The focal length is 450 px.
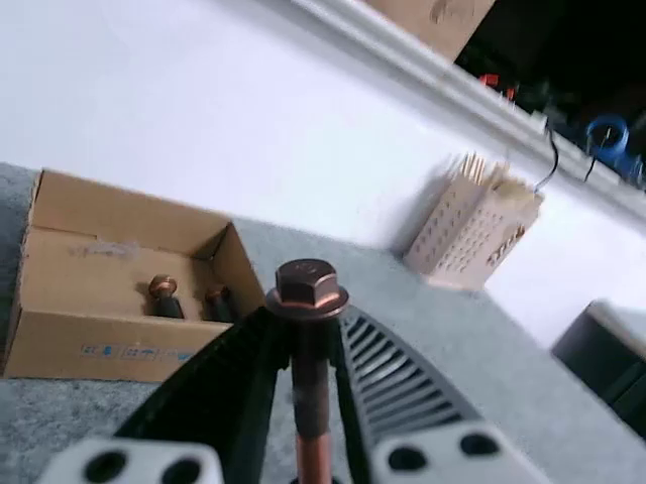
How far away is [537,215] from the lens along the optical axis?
648 millimetres

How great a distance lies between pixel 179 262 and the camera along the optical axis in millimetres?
401

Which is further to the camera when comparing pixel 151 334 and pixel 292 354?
pixel 151 334

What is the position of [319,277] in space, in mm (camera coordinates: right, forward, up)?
(-1, 117, -9)

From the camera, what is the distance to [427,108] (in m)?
0.574

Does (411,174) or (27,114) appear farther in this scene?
(411,174)

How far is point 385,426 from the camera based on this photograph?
83 mm

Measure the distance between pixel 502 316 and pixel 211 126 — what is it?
1.609 feet

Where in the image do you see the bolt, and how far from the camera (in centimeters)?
[305, 290], 11.6 centimeters

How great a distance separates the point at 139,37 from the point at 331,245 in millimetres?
325

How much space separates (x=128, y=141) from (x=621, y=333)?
1075 mm

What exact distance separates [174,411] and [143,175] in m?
0.422

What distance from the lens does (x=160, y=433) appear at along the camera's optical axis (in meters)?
0.082

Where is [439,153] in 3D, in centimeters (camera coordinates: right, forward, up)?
(16.0, 62.3, 12.0)

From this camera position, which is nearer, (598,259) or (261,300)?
(261,300)

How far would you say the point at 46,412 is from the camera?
0.233 m

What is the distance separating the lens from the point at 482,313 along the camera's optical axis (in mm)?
650

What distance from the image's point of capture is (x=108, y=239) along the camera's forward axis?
37.4cm
